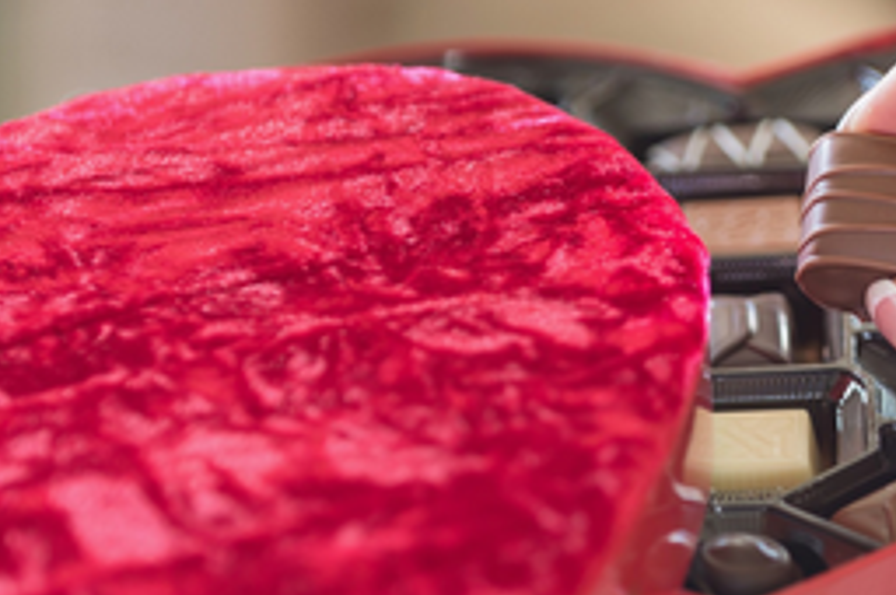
Can you tell how much farther the camera is from point x=386, y=117 than from point x=106, y=456?
(A) 3.1 inches
(B) 6.7 inches
(A) 3.1 inches
Which of these is closer to the viewer: point x=533, y=414 or the dark chocolate piece at x=869, y=215?
(A) the dark chocolate piece at x=869, y=215
(B) point x=533, y=414
(B) point x=533, y=414
At what distance from the camera does the white chocolate piece at x=754, y=449 appear?
(A) 14.0 inches
(B) 7.8 inches
(C) 44.9 inches
(D) 25.0 inches
(A) 14.0 inches
Tell me how far into the scene point x=505, y=267 sits, measured from the camera.
(A) 5.9 inches
(B) 54.6 inches
(C) 26.0 inches
(D) 12.4 inches
(D) 12.4 inches
